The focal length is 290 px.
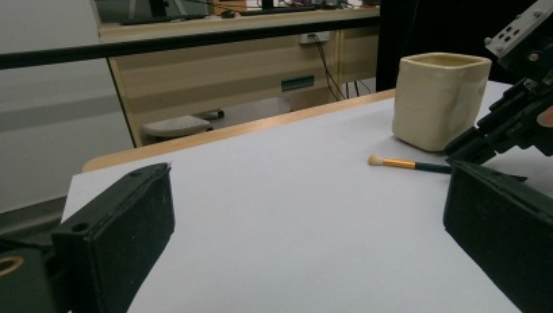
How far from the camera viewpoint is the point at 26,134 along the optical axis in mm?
1144

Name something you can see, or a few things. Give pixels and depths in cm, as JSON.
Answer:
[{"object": "cup", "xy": [441, 99], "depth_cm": 33.0}, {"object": "brush", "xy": [407, 163], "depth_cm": 33.9}]

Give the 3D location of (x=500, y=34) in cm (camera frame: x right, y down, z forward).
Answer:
(20.7, -11.3, 26.9)

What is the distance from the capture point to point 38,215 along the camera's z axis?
1274 mm

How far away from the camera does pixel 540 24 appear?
24.7 cm

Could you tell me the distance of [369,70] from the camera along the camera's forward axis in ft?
6.09

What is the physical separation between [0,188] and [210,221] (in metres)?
1.38

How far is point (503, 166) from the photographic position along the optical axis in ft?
1.09

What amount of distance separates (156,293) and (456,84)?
352mm

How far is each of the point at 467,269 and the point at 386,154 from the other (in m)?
0.18

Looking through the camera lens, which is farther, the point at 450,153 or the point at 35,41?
the point at 35,41

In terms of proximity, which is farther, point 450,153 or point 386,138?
point 386,138

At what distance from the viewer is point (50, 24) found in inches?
41.25

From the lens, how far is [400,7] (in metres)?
1.42

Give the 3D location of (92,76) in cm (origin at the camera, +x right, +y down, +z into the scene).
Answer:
(-74.5, -32.7, 118.1)

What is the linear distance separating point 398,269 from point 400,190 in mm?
106

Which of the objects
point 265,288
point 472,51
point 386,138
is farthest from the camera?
point 472,51

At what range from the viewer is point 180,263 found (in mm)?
233
